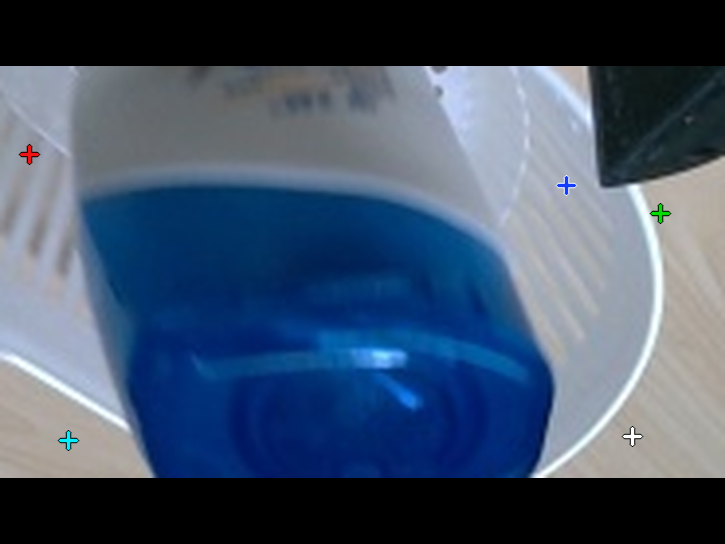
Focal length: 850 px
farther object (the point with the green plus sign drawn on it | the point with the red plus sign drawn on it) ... the point with the green plus sign drawn on it
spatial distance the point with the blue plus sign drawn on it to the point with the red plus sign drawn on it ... 13 cm
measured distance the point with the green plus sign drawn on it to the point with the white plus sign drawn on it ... 12 cm
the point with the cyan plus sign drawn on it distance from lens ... 33 cm
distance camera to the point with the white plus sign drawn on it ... 37 cm
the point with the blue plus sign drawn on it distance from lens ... 21 cm
